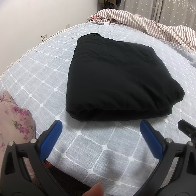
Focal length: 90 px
If you measured from the camera, would the striped duvet @ (164, 28) or the grey checked bedspread @ (41, 84) be closer? The grey checked bedspread
If you measured from the camera, would the black garment @ (119, 78) or pixel (170, 118) be closer? The black garment @ (119, 78)
If you measured from the camera, would pixel (120, 19) or pixel (124, 118) be closer? Pixel (124, 118)
If you measured from the camera, would pixel (139, 21) or pixel (57, 115) be closer? Pixel (57, 115)
If you measured from the camera, would pixel (65, 39) or pixel (115, 172) be closer? Pixel (115, 172)
Distance between pixel (170, 118) and the grey checked bedspread @ (41, 84) please 15.1 in
The striped duvet @ (164, 28) is how far from the black garment @ (119, 78)? 34.8 in
